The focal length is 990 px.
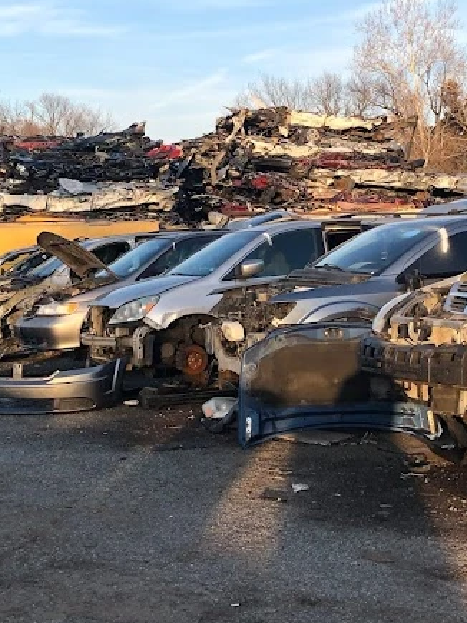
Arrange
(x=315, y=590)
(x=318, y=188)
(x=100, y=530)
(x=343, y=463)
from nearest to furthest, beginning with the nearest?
(x=315, y=590) → (x=100, y=530) → (x=343, y=463) → (x=318, y=188)

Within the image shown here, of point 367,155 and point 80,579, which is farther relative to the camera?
point 367,155

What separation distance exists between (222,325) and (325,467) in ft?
7.28

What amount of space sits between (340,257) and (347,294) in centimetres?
101

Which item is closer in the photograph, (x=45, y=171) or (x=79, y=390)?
(x=79, y=390)

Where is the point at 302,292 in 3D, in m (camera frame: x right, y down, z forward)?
(0.64, -0.17, 9.14)

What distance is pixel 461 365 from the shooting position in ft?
20.0

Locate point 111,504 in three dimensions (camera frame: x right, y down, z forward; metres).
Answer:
(-0.79, 1.24, 6.35)

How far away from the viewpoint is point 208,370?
9.96 meters

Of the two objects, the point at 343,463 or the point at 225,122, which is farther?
the point at 225,122

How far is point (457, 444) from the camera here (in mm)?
6992

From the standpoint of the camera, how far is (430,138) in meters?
44.2

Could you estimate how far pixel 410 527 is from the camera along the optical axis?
575cm

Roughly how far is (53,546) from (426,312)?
9.98 ft

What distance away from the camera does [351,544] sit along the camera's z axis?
545 centimetres

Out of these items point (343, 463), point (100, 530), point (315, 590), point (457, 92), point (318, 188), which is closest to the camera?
point (315, 590)

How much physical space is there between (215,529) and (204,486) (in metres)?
1.01

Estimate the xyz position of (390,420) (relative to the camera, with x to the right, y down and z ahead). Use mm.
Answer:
(1131, 784, 7140)

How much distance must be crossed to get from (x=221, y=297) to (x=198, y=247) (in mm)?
2982

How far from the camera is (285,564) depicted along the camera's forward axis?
5.13 metres

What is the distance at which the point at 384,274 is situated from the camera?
894 cm

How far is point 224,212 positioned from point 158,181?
87.7 inches

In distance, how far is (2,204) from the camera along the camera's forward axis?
2074cm
